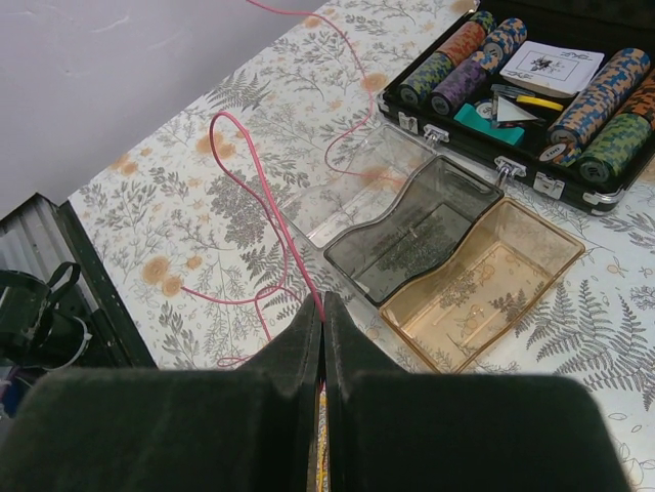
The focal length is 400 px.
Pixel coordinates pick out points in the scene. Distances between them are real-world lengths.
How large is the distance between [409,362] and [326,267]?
139 mm

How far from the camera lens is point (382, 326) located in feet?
1.312

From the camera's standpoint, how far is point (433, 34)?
2.001 feet

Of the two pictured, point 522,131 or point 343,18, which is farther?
point 343,18

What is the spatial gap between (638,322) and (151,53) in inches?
29.20

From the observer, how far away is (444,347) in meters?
0.373

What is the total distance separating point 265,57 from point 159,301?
46.0 centimetres

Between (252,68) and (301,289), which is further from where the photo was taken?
(252,68)

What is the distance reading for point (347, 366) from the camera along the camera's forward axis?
81 mm

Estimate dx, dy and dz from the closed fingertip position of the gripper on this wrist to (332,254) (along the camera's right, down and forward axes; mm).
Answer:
(5, -15, 240)

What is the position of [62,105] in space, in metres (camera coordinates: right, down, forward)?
(-0.408, -0.224, 0.612)

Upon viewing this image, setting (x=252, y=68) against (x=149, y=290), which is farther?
(x=252, y=68)

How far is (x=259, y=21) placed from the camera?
2.413 feet

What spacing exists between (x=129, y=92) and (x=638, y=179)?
722mm

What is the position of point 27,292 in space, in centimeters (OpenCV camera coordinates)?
(-30.8, 4.3, 40.8)

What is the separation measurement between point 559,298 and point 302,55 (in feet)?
1.785

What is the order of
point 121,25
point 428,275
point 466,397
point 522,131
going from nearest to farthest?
1. point 466,397
2. point 428,275
3. point 522,131
4. point 121,25

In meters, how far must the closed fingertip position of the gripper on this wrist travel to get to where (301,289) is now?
0.299

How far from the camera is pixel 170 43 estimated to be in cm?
66.1

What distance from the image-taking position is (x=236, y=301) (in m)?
0.458

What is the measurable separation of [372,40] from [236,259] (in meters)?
0.422

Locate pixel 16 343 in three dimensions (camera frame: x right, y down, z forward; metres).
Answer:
(-0.302, 0.091, 0.386)

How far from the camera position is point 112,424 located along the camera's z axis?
0.031m

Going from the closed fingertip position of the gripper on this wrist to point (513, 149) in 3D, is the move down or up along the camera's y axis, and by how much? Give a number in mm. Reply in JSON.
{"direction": "up", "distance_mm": 125}

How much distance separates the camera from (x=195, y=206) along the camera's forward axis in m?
0.556

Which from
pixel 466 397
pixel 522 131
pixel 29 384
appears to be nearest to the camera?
pixel 466 397

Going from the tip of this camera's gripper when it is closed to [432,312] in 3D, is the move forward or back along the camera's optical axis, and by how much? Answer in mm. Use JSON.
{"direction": "forward", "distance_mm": 243}
